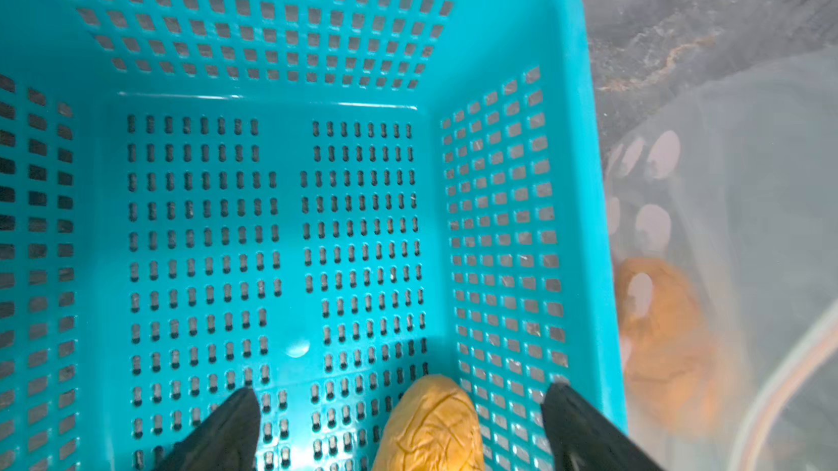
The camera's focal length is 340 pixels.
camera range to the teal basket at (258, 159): 20.8 cm
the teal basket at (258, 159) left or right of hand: left
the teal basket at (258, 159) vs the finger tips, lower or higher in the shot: higher
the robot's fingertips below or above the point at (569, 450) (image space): above
